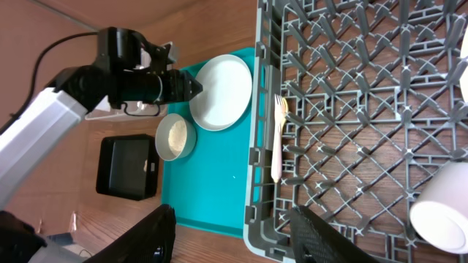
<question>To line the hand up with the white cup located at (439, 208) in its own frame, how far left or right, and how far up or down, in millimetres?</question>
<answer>right by 208 mm / down by 99 mm</answer>
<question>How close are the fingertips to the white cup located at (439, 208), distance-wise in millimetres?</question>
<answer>256 mm</answer>
